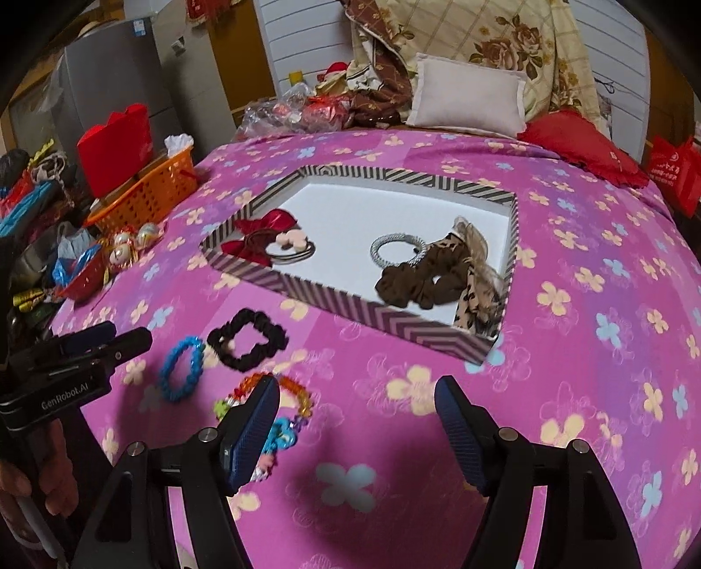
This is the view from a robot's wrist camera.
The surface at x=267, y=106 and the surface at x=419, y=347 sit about 1037 millimetres from each other.
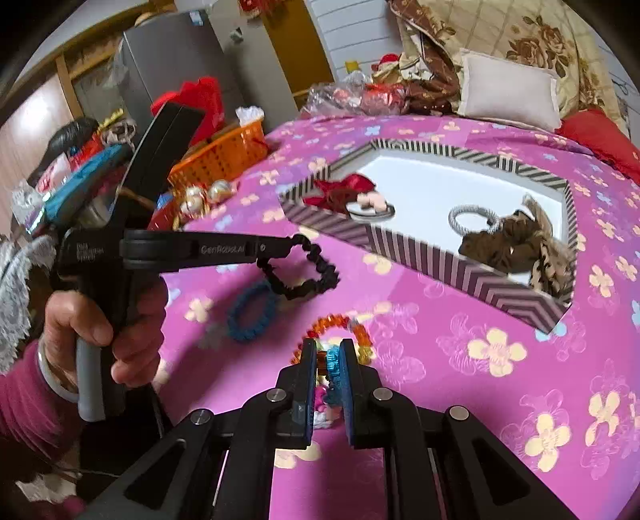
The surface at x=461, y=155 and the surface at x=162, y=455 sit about 414 millimetres from each other.
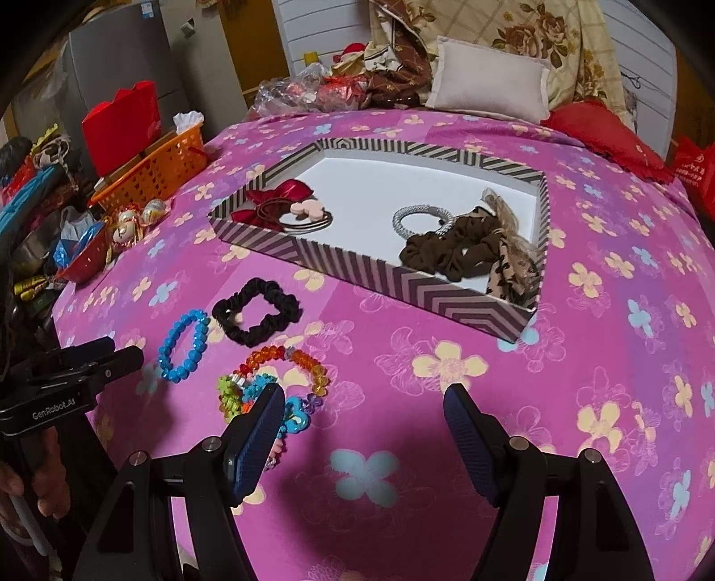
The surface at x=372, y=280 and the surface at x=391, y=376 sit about 69 millimetres from each other.
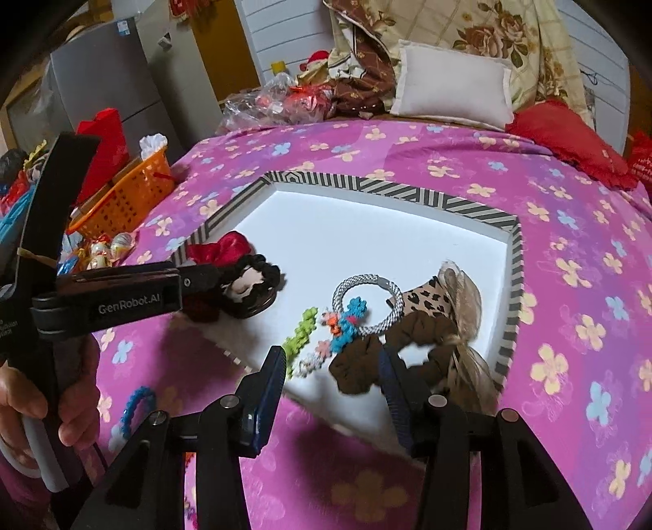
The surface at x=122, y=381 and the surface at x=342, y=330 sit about 255 millimetres from each other.
